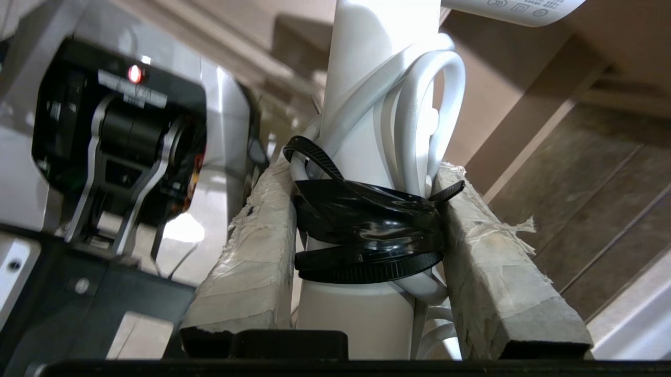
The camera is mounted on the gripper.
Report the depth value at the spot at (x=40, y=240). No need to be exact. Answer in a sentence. Looking through the camera, the spot at (x=40, y=240) is about 0.37 m away.
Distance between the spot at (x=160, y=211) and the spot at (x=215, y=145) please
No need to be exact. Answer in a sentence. The 3D distance between the spot at (x=160, y=211) and the spot at (x=215, y=145) comes to 0.22 m.
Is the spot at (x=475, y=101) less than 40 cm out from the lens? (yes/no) No
